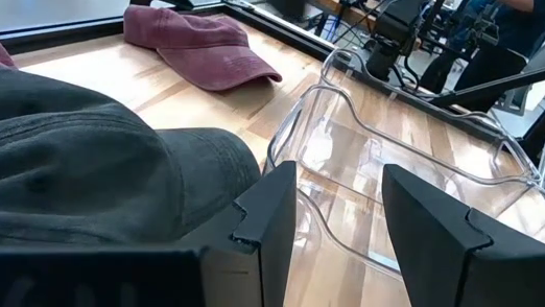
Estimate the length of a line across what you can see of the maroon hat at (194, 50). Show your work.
True span: about 20.0 cm
Edge pixels: (126, 40), (263, 61)
Apparent span = sqrt((263 - 126)^2 + (61 - 40)^2) = 139 px
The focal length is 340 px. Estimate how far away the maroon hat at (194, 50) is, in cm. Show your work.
Distance = focal length * true span / apparent span = 340 * 20.0 / 139 = 48.9 cm
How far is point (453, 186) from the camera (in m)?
0.494
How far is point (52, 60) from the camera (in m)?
0.379
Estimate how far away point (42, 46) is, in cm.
41.0
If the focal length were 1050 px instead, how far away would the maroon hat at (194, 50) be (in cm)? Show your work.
Distance = focal length * true span / apparent span = 1050 * 20.0 / 139 = 151.1 cm
